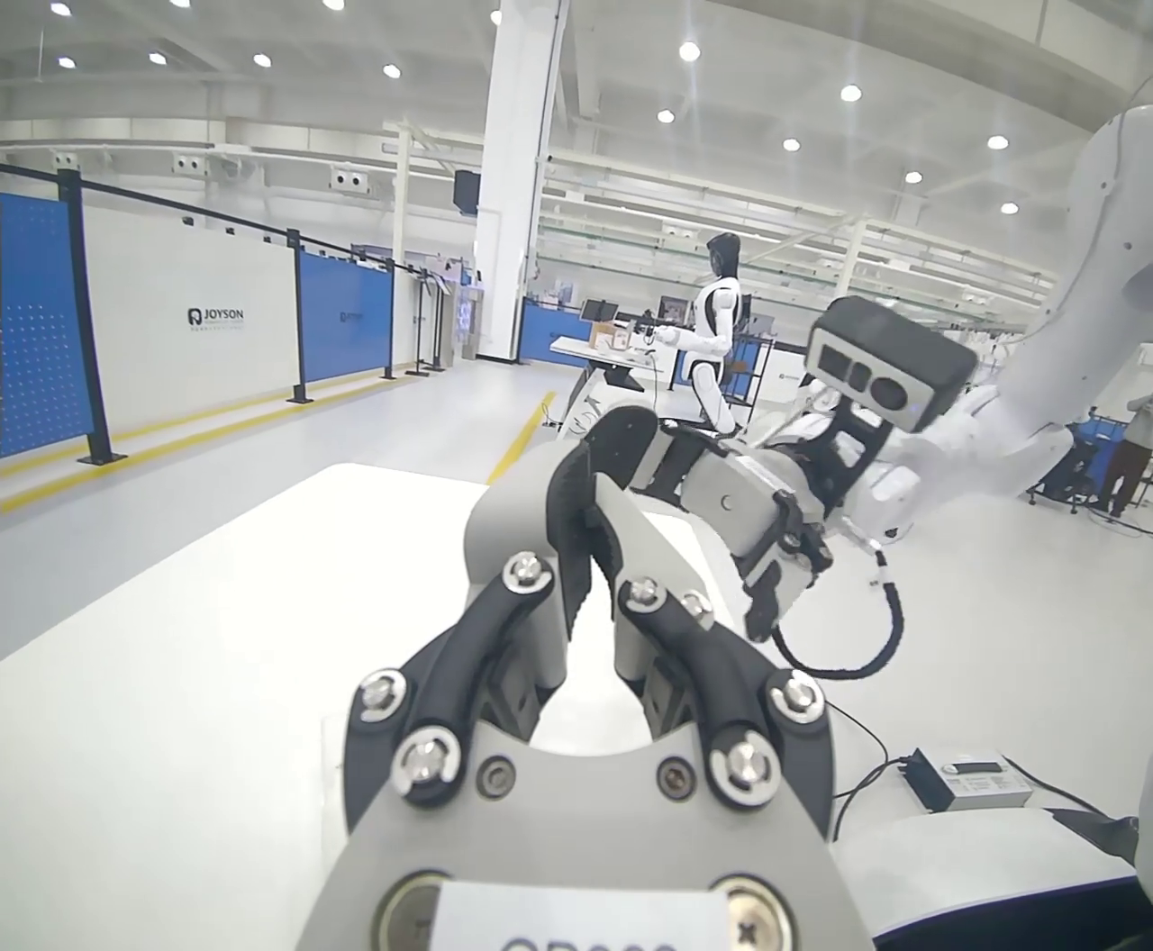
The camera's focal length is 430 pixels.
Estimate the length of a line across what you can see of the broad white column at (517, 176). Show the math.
True span: about 59.3 cm
Endpoints: (481, 172), (541, 180)
Span in pixels = sqrt((541 - 481)^2 + (180 - 172)^2) = 61 px
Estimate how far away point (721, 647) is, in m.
0.08
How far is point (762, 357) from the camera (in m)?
4.42
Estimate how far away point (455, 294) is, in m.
4.87
